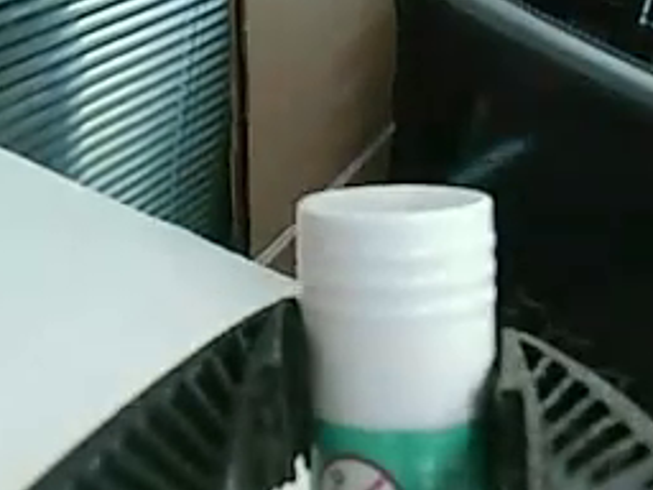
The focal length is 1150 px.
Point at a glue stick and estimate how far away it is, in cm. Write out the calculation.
Position in the image: (396, 259)
Edge pixels: (315, 481), (483, 481)
Size in pixels = 483 − 315 = 168 px
Physical size ≈ 1.9 cm
Distance = focal length × physical size ÷ size in pixels = 1150 × 1.9 ÷ 168 = 13.0 cm
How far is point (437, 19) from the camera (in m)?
0.68
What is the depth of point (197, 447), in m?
0.11
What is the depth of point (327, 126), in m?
1.55
